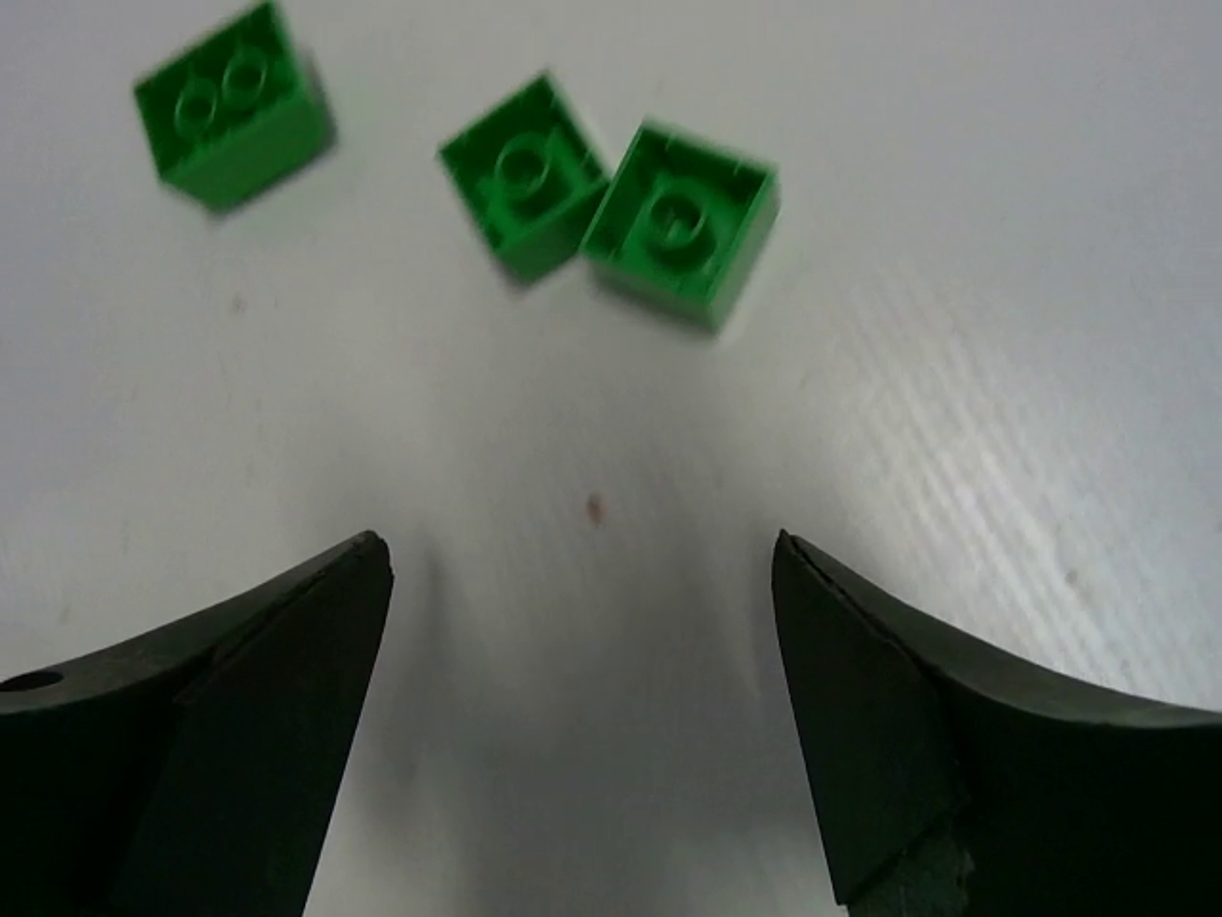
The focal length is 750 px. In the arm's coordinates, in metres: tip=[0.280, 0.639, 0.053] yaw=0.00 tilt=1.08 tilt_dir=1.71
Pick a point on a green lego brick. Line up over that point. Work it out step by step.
Green lego brick: at (524, 167)
Going straight down, the gripper lands at: (614, 560)
Offset right in the image ≈ -0.015 m
Offset up in the image ≈ 0.088 m
Image right, in the arm's axes = (cos(yaw), sin(yaw)) = (cos(0.00), sin(0.00)) = (1.000, 0.000)
Image up, in the arm's axes = (-sin(yaw), cos(yaw)) = (0.000, 1.000)
Move = offset right × image right + offset up × image up = -0.015 × (1.000, 0.000) + 0.088 × (0.000, 1.000) = (-0.015, 0.088) m
Goal = tip + move = (0.280, 0.639) + (-0.015, 0.088) = (0.265, 0.727) m
Distance to move = √((-0.015)² + 0.088²) = 0.089 m
Lined up already (within 0.02 m)? 0.089 ≥ 0.02, so no
